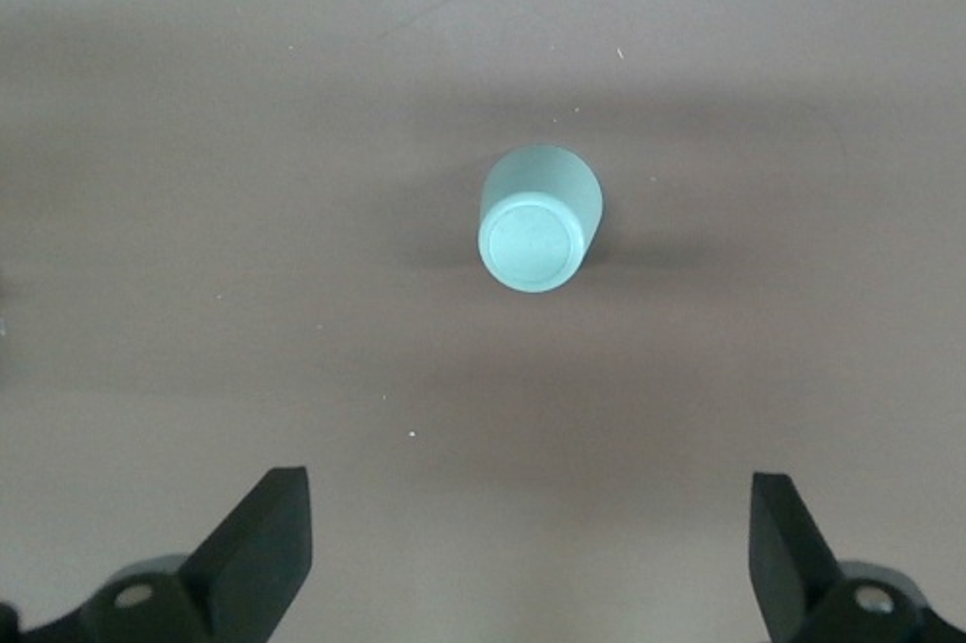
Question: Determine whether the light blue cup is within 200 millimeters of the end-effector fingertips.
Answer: No.

